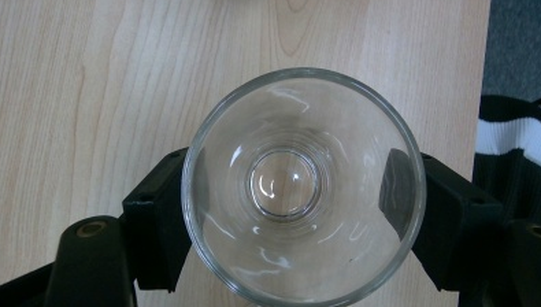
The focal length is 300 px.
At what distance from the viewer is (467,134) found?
0.621 ft

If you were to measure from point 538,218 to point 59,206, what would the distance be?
1.087ft

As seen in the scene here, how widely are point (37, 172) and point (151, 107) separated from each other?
0.268 ft

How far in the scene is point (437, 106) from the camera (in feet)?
0.625

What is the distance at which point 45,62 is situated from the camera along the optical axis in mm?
191

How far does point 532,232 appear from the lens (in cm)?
6.5

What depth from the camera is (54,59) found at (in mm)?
192

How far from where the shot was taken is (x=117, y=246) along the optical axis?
6.2 cm

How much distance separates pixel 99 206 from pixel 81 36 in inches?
4.38

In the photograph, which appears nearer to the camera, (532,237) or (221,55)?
(532,237)

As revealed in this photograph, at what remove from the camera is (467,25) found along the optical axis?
19.6cm

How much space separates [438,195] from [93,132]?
0.631ft

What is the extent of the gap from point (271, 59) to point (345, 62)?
4.8 centimetres

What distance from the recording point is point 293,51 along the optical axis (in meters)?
0.193

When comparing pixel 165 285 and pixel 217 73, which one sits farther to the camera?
pixel 217 73

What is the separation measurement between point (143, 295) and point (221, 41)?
16.6 cm

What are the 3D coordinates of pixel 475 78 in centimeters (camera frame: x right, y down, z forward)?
(13.3, -4.8, 19.3)

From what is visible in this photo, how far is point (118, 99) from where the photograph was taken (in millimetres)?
189

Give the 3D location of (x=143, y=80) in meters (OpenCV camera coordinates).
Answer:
(-0.082, -0.047, 0.191)

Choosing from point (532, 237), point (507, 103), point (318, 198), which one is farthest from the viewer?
point (507, 103)

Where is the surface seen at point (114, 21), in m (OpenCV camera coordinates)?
(-0.102, -0.087, 0.194)

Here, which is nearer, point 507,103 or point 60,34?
point 60,34

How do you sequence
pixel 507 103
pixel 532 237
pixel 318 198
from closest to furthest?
pixel 532 237 → pixel 318 198 → pixel 507 103
